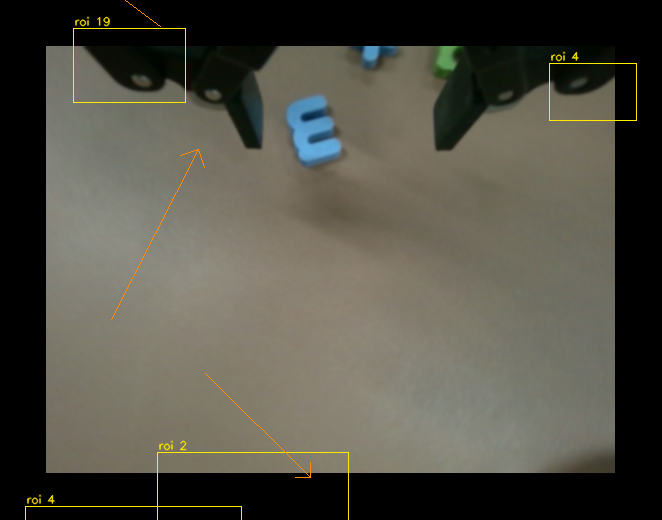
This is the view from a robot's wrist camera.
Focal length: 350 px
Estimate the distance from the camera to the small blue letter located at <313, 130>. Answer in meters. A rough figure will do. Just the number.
0.19
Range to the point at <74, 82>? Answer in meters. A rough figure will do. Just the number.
0.20
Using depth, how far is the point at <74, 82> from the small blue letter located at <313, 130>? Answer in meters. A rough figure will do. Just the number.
0.15
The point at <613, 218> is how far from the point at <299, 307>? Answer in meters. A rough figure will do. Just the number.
0.18
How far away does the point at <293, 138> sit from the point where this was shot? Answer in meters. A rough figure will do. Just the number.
0.19
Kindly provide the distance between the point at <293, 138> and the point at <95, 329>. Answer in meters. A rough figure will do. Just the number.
0.15
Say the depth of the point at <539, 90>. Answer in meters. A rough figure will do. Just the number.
0.20
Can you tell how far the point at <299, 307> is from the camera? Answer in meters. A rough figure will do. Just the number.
0.18
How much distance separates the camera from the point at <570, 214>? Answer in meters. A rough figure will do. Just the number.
0.19
